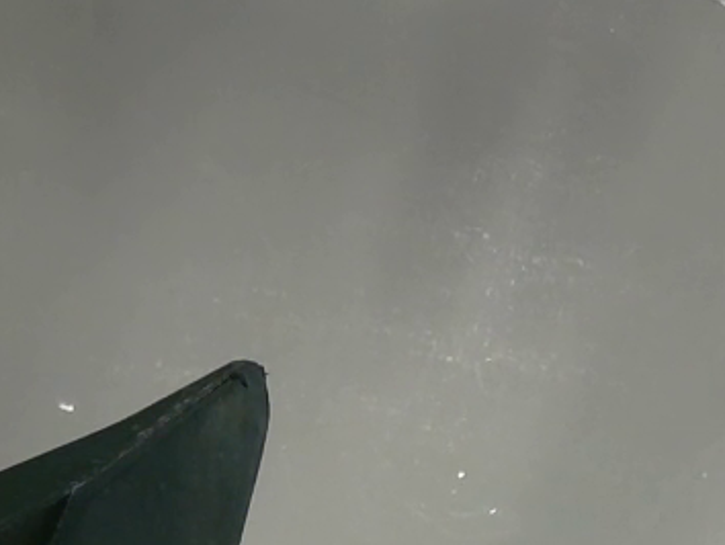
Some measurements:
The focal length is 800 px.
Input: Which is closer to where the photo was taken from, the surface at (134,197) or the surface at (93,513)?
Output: surface at (93,513)
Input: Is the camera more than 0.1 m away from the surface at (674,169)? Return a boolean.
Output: True
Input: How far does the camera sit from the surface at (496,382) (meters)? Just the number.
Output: 0.274
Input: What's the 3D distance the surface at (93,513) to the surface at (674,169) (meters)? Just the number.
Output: 0.219
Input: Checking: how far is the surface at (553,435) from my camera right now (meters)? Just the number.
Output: 0.284
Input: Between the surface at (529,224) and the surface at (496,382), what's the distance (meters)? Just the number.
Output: 0.057
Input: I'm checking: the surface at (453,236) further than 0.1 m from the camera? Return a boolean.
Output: True
